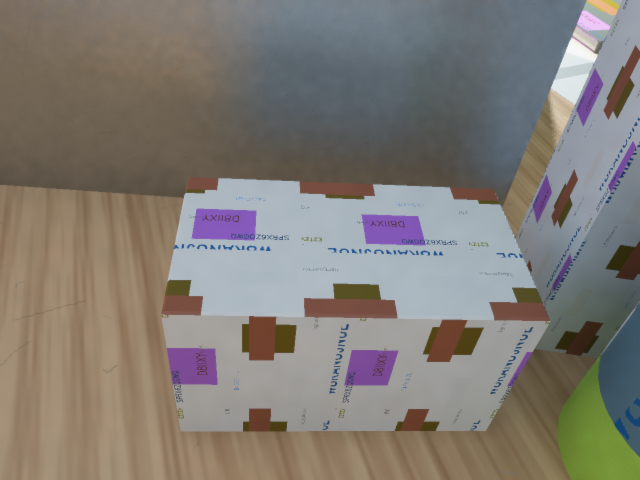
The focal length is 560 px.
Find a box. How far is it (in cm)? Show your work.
Location: (345, 307)
Edge pixels: (163, 304), (543, 304)
Size in the image = 543 − 163 = 380 px
Real size ≈ 12.2 cm
Distance = focal length × real size ÷ size in the image = 560 × 12.2 ÷ 380 = 18.0 cm
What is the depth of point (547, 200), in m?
0.26
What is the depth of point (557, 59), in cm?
26.3
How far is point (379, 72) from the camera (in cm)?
26.8
